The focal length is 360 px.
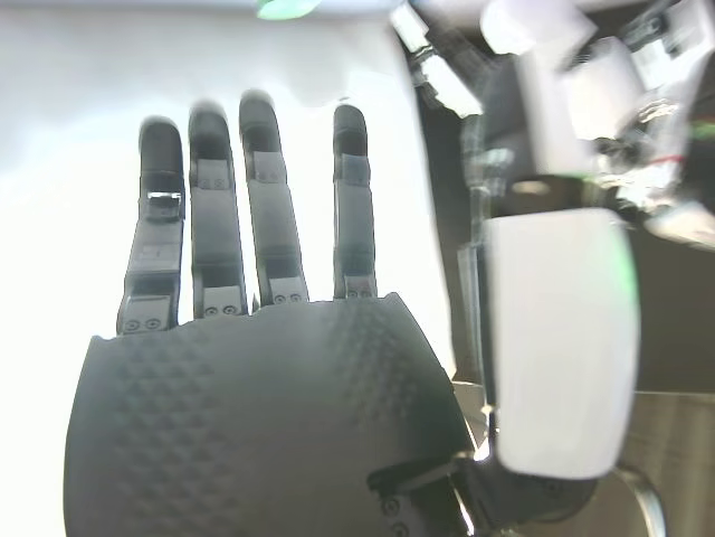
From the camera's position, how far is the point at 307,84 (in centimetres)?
44.9

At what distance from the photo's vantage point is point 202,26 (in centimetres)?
36.3

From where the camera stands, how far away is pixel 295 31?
0.442 metres

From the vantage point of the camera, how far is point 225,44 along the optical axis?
38.1 centimetres

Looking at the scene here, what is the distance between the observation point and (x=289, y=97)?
0.432 m

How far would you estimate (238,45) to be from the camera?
0.392m
